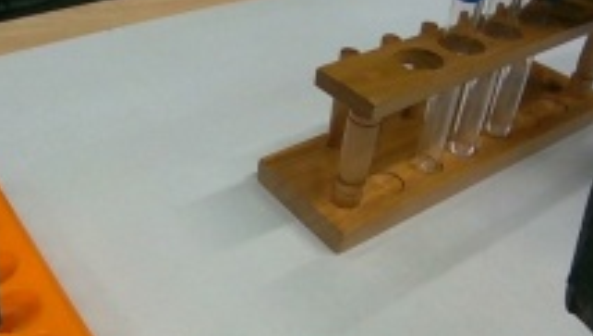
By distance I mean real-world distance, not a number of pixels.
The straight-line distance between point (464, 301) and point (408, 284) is 0.025 meters.
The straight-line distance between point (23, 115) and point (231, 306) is 0.194 meters.
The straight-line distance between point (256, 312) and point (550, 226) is 0.168 meters.
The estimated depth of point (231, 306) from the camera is 0.263 meters.
